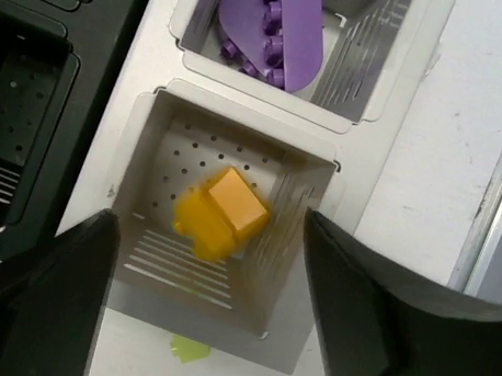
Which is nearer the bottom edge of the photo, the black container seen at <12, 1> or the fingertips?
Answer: The fingertips.
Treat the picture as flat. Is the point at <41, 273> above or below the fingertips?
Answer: Below.
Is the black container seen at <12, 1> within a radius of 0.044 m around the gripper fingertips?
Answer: No.
